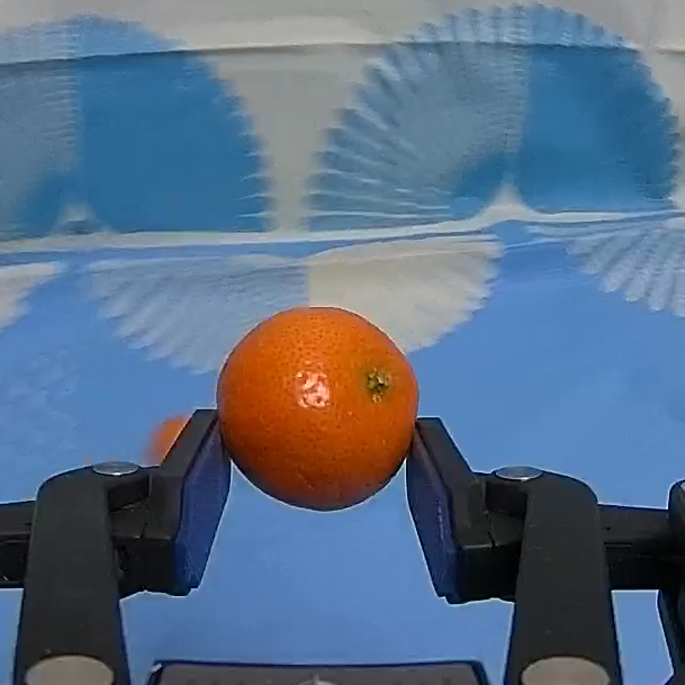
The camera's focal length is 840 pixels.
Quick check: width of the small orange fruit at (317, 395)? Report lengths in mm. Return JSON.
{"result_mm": 34}

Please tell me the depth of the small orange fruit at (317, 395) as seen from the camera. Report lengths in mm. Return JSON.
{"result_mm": 129}

